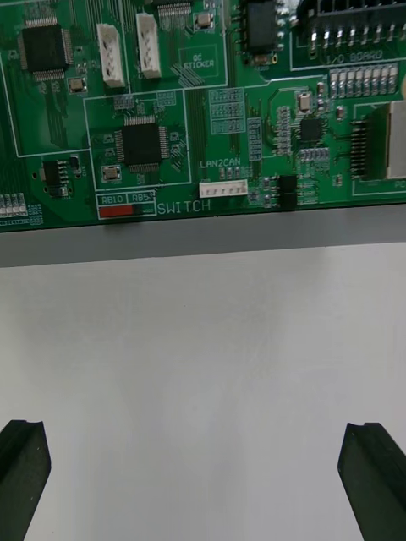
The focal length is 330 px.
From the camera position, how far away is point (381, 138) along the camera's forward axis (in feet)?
0.246

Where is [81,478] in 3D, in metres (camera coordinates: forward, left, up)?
(0.274, 0.097, -0.173)

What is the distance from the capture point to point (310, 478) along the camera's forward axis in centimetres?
25.7

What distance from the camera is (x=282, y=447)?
10.13 inches

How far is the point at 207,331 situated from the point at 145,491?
5.85 inches

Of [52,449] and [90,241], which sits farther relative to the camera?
[52,449]

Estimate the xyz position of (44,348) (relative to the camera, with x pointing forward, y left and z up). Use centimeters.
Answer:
(26.2, 12.2, -6.1)

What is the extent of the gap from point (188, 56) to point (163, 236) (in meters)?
0.045

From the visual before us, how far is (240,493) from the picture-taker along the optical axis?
266 mm

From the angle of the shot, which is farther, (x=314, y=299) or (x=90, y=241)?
(x=314, y=299)

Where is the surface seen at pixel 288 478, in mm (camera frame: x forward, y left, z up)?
(260, -71, -163)

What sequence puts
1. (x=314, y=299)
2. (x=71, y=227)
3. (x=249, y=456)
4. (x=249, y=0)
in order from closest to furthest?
(x=249, y=0) → (x=71, y=227) → (x=314, y=299) → (x=249, y=456)

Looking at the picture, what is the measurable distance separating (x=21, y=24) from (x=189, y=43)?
4.2cm

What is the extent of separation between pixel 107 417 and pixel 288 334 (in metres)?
0.158

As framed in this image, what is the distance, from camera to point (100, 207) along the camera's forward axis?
0.091m

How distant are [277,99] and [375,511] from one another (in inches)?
4.10

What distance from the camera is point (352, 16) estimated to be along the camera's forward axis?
7.5cm

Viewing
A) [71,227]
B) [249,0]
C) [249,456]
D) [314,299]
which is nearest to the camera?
[249,0]

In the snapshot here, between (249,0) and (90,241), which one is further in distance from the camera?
(90,241)

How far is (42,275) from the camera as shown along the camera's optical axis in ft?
0.817

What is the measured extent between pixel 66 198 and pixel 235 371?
20.1 cm

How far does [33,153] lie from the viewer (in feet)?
0.290

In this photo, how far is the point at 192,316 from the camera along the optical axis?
24.8cm
